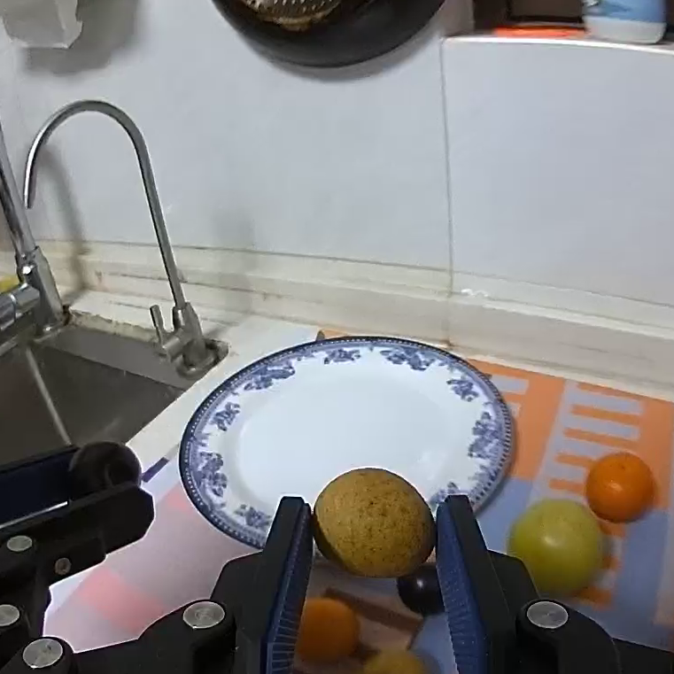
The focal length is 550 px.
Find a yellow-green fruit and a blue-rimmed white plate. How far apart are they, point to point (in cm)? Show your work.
Yellow-green fruit: at (372, 521), depth: about 10.9 cm
Blue-rimmed white plate: at (313, 413), depth: about 38.5 cm
Gap across the image: about 4.3 cm
Depth gap = 38.5 - 10.9 = 27.6 cm
Straight-line distance = sqrt(gap across the image^2 + depth gap^2) = sqrt(4.3^2 + 27.6^2) = 27.9 cm
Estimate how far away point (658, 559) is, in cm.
25.3
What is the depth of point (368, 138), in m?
0.397
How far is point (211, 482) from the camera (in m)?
0.323
